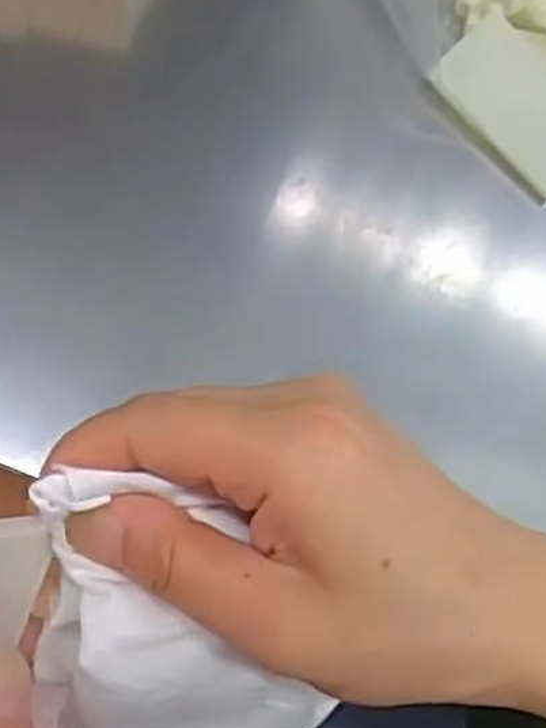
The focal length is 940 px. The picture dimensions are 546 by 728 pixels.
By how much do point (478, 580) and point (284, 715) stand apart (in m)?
0.086

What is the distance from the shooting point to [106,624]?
0.758 ft

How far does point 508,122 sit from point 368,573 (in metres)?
0.270

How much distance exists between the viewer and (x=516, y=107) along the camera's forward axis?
0.430 metres

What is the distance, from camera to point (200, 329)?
3.871 feet

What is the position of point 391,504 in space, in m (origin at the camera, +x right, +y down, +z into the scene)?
(0.027, 0.033, 0.216)

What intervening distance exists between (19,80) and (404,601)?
756 millimetres

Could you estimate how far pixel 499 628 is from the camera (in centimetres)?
22.2

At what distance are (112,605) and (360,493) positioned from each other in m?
0.071

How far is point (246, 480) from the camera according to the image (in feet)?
0.708

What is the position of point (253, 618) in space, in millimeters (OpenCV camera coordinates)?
(-4, 60, 218)

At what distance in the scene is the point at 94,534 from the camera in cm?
23.8

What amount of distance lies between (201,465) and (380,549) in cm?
4.6

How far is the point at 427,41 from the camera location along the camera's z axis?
1.400ft

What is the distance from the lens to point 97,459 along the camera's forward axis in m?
0.232

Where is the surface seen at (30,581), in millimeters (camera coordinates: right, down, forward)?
(-64, 58, 240)

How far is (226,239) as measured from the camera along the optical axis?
115.0cm
